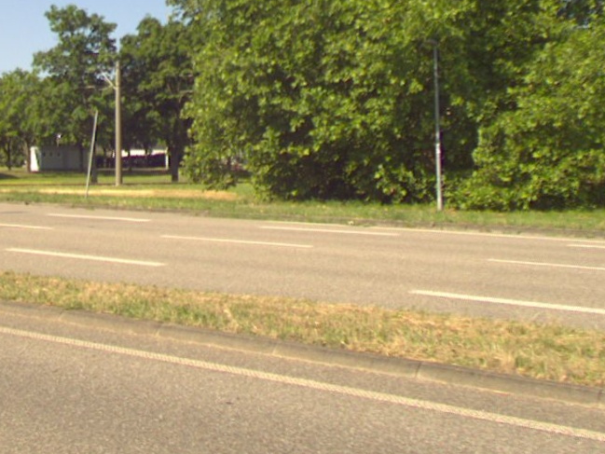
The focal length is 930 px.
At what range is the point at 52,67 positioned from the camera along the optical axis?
59.2 meters

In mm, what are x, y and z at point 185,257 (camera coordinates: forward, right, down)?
(14698, -1847, 483)

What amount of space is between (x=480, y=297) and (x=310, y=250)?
5.49 meters

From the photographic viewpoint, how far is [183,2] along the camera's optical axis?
30915 millimetres

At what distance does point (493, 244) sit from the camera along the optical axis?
61.1 feet

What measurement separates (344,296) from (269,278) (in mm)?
1623

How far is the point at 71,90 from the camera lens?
63695mm

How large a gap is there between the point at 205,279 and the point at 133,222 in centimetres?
1256

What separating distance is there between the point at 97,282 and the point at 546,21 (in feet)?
71.2

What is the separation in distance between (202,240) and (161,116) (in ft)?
161

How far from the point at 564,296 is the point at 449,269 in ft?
8.40

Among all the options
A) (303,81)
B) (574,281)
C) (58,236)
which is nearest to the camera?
(574,281)

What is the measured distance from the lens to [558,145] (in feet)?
86.6

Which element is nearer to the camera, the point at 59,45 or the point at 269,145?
the point at 269,145

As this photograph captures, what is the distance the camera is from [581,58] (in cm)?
2888

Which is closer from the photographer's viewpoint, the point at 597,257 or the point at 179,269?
the point at 179,269

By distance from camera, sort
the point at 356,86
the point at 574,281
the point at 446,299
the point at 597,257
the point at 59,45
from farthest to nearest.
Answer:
the point at 59,45 > the point at 356,86 > the point at 597,257 > the point at 574,281 > the point at 446,299

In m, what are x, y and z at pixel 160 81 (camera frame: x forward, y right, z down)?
(62.76, -9.56, -9.56)

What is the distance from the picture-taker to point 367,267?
45.5 ft

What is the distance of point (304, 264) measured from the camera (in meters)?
14.1

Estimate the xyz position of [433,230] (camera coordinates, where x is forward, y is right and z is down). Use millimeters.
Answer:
(21076, 2676, 44)

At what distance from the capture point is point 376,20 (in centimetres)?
2565
